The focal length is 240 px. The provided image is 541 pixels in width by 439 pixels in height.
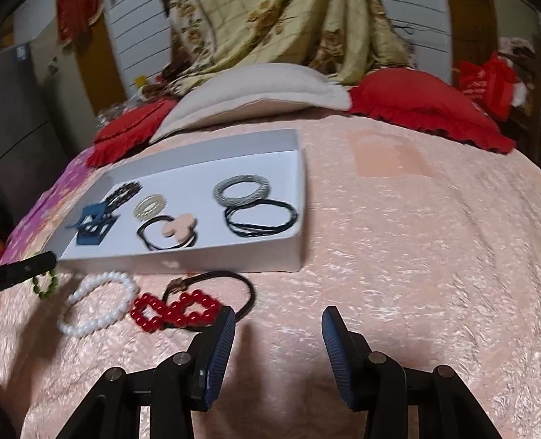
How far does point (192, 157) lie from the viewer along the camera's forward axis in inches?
13.17

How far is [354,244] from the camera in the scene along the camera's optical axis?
0.174 metres

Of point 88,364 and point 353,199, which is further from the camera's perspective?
point 353,199

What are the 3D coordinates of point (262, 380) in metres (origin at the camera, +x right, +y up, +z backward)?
(-0.004, -0.087, -0.108)

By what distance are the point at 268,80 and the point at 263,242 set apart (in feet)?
1.281

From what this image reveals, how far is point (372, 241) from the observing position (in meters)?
0.173

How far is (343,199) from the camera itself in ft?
0.721

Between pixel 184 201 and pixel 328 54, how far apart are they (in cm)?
88.8

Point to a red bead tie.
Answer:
(176, 311)

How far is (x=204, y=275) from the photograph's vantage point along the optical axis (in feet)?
0.558

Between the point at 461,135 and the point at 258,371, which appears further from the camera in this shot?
the point at 461,135

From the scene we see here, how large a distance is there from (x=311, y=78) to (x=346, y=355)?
46.8 cm

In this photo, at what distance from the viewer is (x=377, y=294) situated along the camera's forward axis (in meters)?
0.137

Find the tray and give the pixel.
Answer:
(299, 195)

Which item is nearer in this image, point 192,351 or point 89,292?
point 192,351

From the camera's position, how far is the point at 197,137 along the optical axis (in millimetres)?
454

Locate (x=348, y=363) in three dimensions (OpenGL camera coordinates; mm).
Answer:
(27, -49, -68)

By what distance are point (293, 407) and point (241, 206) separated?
0.180 m

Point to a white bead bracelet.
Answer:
(97, 303)

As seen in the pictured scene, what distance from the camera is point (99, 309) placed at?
6.40 inches
